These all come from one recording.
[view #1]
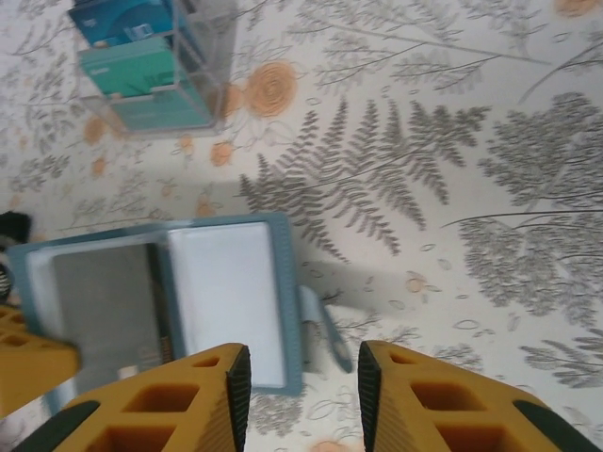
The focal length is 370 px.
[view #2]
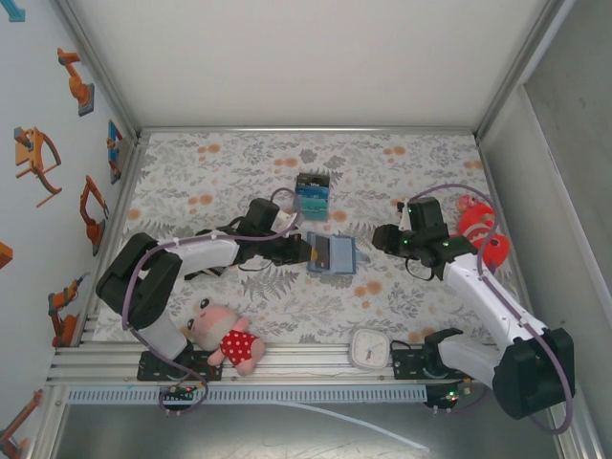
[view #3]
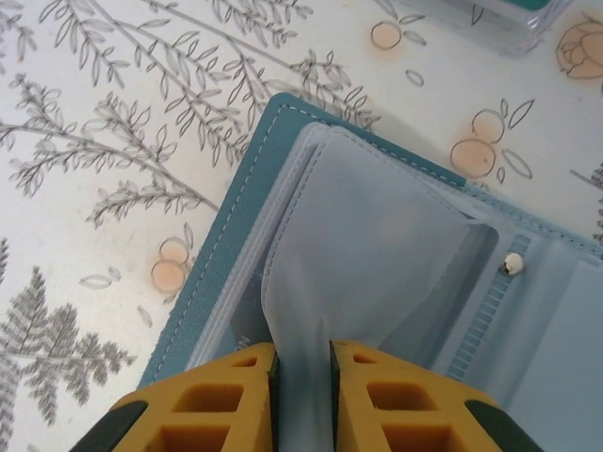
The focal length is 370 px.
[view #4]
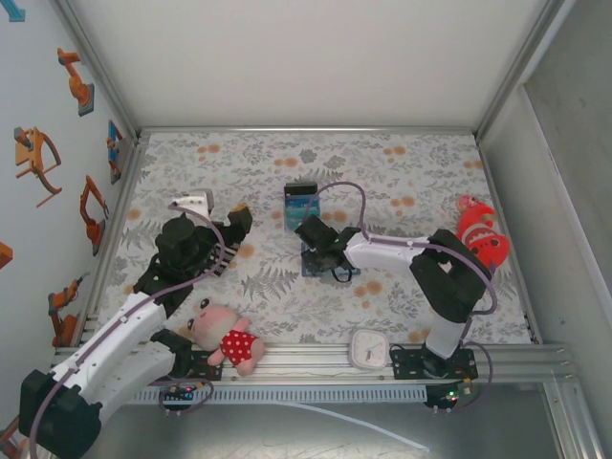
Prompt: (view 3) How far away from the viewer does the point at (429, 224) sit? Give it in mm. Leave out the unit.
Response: 98

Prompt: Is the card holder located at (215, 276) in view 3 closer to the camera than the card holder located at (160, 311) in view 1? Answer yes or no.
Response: Yes.

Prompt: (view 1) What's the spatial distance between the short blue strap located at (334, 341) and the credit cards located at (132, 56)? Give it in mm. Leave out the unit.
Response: 222

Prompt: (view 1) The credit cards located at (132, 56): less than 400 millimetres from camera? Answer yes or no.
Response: Yes.

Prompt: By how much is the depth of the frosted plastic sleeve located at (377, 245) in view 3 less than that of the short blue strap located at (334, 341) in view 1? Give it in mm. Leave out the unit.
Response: 115

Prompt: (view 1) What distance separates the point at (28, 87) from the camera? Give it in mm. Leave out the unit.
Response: 398

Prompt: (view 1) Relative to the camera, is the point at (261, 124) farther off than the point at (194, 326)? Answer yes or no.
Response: Yes.

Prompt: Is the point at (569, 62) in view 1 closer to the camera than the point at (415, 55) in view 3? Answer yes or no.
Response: No.

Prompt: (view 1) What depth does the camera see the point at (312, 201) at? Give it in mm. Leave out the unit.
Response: 233

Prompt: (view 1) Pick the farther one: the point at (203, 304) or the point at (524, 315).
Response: point at (203, 304)

